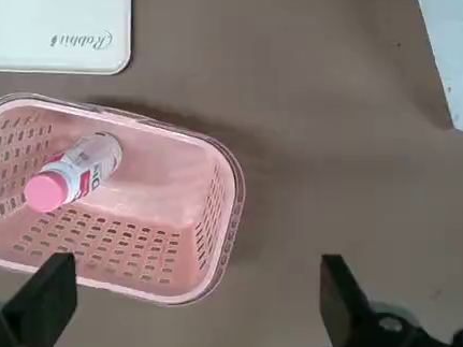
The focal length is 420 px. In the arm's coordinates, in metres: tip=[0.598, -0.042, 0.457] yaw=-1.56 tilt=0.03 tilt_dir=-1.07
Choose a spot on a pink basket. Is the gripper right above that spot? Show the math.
Pink basket: at (104, 258)
Where the gripper would land: (213, 141)
Gap right in the picture ≈ -0.137 m
Gap up in the picture ≈ -0.152 m
Picture right, in the arm's axes = (cos(yaw), sin(yaw)) = (cos(-1.56), sin(-1.56)) = (0.011, -1.000)
Picture up, in the arm's axes = (-sin(yaw), cos(yaw)) = (1.000, 0.011)
Move = gap right × picture right + gap up × picture up = -0.137 × (0.011, -1.000) + (-0.152) × (1.000, 0.011) = (-0.154, 0.135) m
New position = tip + move = (0.598, -0.042) + (-0.154, 0.135) = (0.444, 0.093) m
Distance to move = √((-0.154)² + 0.135²) = 0.205 m
Lined up (within 0.02 m)? 0.205 ≥ 0.02, so no
